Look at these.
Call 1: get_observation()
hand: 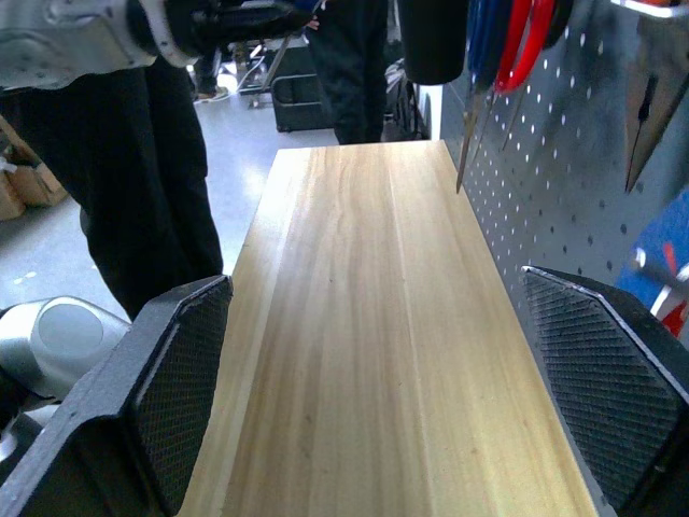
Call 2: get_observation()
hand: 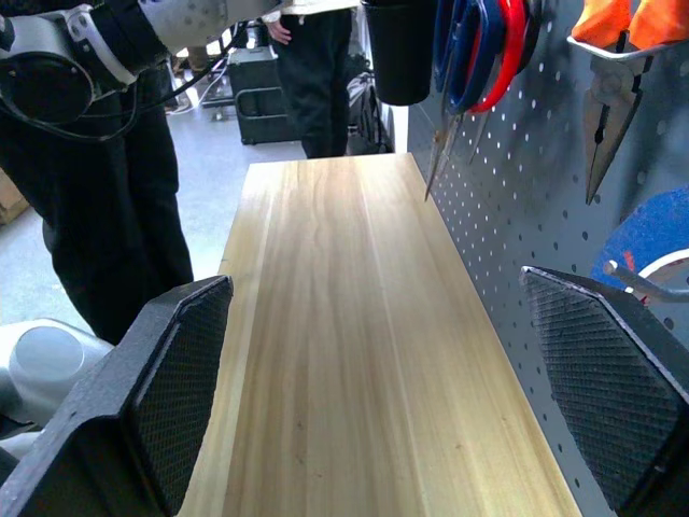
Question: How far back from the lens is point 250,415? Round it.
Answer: 35 cm

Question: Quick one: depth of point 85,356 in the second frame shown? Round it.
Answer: 40 cm

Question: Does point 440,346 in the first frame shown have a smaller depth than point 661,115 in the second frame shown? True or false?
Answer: false

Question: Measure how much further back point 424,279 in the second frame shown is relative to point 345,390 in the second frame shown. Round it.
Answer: 11 cm

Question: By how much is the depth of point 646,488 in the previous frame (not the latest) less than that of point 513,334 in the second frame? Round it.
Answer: 31 cm

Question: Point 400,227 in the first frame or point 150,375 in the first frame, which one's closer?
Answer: point 150,375 in the first frame

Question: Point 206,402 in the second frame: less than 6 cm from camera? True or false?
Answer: false

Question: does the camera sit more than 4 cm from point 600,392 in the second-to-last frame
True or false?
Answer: true

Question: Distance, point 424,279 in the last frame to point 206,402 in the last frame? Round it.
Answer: 41 cm

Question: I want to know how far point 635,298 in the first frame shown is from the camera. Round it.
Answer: 8 cm

